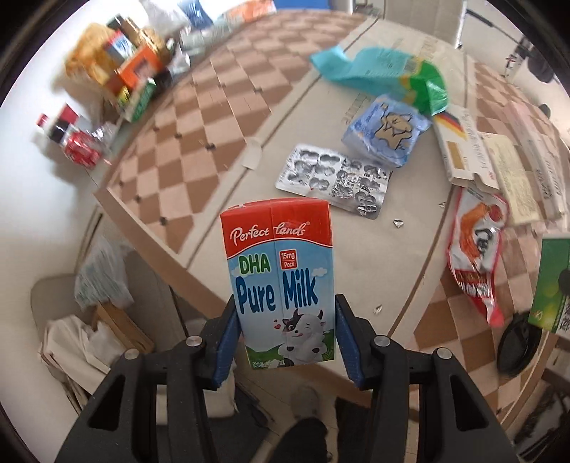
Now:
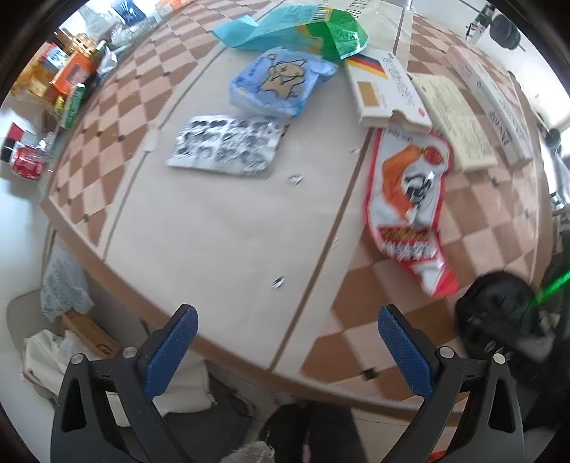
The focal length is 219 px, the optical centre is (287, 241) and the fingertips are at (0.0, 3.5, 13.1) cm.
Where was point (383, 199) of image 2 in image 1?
[460, 247]
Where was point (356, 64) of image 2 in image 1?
[443, 121]
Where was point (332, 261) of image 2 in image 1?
[419, 295]
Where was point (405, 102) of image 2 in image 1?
[480, 165]
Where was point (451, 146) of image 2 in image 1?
[508, 205]
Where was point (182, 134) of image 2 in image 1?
[292, 160]
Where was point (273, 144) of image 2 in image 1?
[384, 189]
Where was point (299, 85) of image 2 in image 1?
[406, 140]
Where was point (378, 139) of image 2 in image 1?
[459, 196]
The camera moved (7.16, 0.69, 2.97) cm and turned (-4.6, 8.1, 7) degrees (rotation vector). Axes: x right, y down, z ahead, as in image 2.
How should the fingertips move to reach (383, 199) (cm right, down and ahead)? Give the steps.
Same point in image 1: (460, 247)
Lens distortion: too large to triangulate
Depth by eye ≈ 16.4 cm
Right of the camera ≈ 7.8 cm
Down from the camera ≈ -3.4 cm
Offset = (right, down, depth) − fingertips = (7.8, -3.4, 16.4) − (0.0, 3.5, 13.1) = (7.8, -6.9, 3.3) cm
Would closing now pinch that exact spot? no
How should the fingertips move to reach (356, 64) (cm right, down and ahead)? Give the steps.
Same point in image 1: (443, 121)
Lens distortion: too large to triangulate
Depth by eye ≈ 17.1 cm
Right of the camera ≈ 7.5 cm
Down from the camera ≈ -19.3 cm
Offset = (right, down, depth) − fingertips = (7.5, -19.3, 17.1) − (0.0, 3.5, 13.1) = (7.5, -22.8, 4.0) cm
Would closing now pinch that exact spot? no
